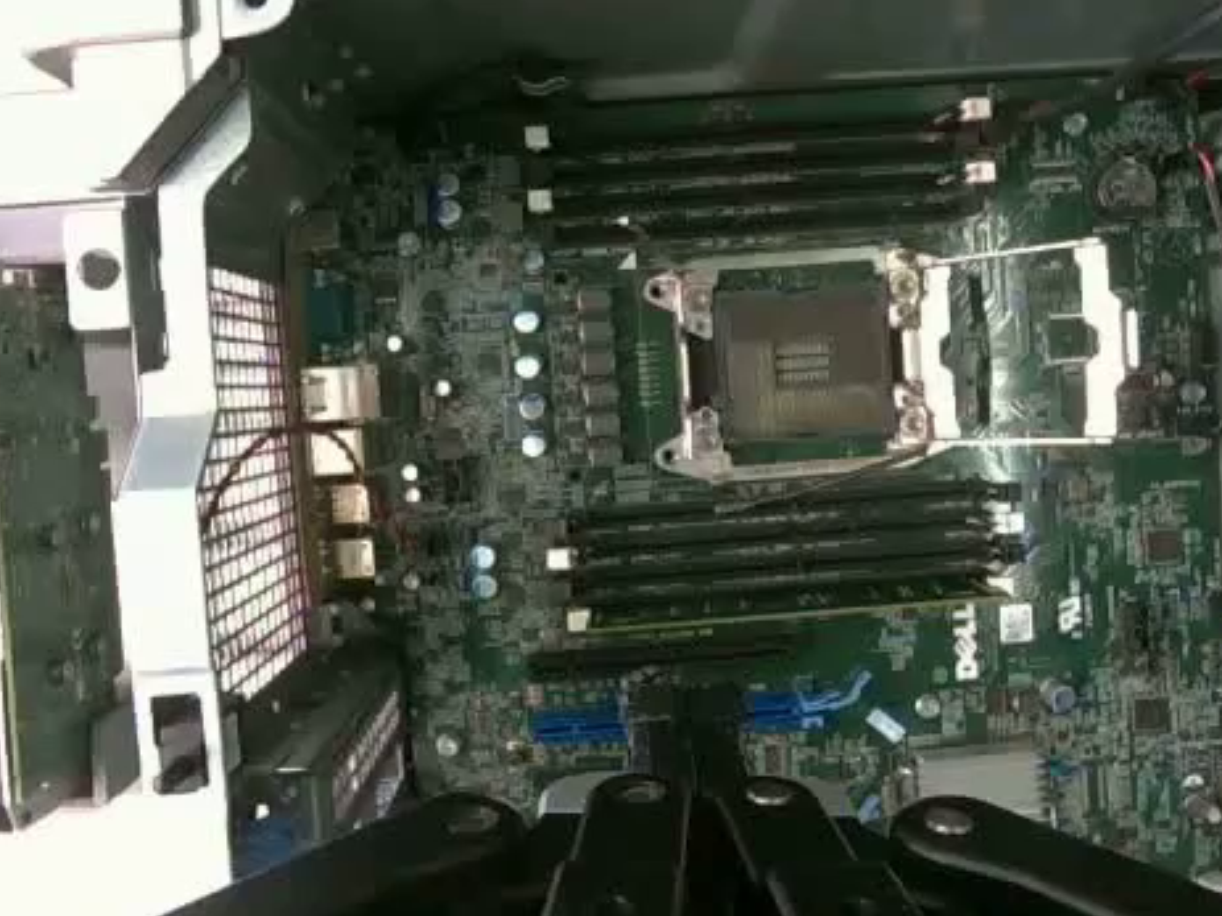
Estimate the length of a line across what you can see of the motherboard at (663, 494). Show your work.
True size ≈ 30.5 cm
Edge pixels: (319, 507), (1218, 475)
Size in the image = √((1218 - 319)² + (507 - 475)²) = 900 px
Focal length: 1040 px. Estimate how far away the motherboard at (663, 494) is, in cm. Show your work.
Depth = focal length × true size / size in the image = 1040 × 30.5 / 900 = 35.2 cm
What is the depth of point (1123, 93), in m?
0.35
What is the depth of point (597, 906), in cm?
8.5
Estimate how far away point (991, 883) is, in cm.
9.5
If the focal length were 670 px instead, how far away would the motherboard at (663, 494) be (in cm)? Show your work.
Depth = focal length × true size / size in the image = 670 × 30.5 / 900 = 22.7 cm
